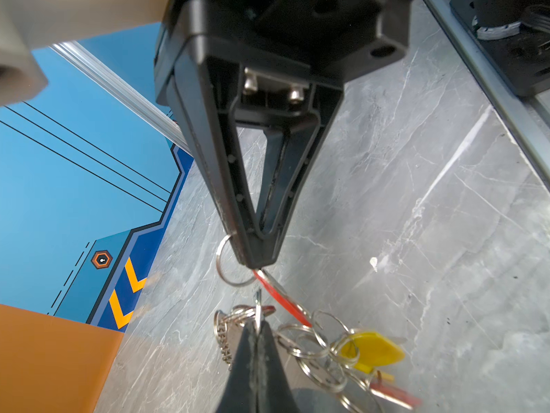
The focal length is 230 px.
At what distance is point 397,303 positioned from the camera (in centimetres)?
20.2

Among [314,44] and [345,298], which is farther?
[345,298]

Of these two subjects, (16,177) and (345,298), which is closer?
(345,298)

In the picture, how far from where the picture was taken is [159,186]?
0.738 meters

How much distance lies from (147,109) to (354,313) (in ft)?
2.692

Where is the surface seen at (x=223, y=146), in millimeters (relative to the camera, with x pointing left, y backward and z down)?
(18, -77, -19)

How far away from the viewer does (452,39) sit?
295mm

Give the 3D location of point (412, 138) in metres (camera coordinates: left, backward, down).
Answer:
(-0.150, -0.267, -0.071)

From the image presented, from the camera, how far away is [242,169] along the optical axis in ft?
0.277

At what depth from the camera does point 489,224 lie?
18.9cm

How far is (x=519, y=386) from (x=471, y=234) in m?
0.089

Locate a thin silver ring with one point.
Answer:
[259, 307]

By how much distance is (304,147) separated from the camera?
9.9 centimetres

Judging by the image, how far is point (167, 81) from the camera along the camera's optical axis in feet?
0.302

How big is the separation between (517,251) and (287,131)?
0.594 ft

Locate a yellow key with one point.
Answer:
[373,352]

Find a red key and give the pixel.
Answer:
[280,298]

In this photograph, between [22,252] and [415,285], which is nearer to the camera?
[415,285]

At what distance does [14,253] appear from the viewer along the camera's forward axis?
0.446 m

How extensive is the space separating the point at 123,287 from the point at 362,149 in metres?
0.641
